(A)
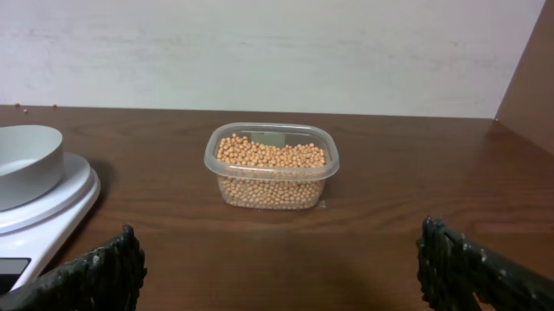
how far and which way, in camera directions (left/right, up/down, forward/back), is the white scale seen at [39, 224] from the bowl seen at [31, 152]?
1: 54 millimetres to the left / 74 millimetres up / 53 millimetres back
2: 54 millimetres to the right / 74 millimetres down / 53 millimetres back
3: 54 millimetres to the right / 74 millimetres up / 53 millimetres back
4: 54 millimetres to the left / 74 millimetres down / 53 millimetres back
2
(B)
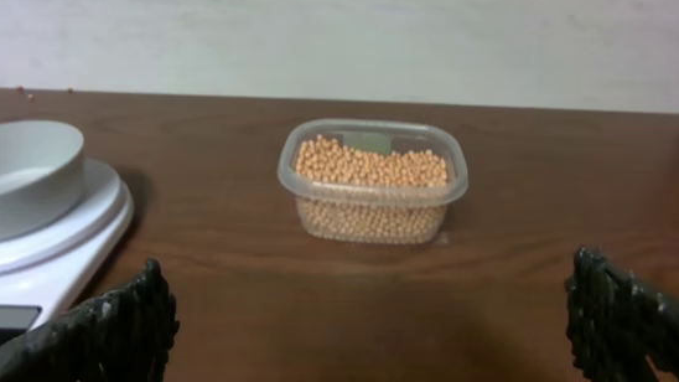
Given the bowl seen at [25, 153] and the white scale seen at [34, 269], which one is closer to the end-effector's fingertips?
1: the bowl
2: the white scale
2
